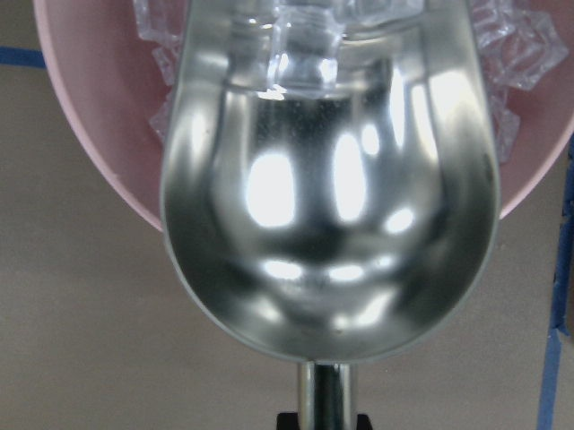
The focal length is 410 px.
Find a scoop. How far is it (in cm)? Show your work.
Location: (329, 184)
Edges: (162, 215), (497, 215)
Span in the image = 497 - 162 = 335 px
Real span ≈ 12.1 cm
Depth = focal length * real span / span in the image = 410 * 12.1 / 335 = 14.8 cm
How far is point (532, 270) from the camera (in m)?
0.257
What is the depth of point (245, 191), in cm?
15.9
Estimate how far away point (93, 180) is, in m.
0.240
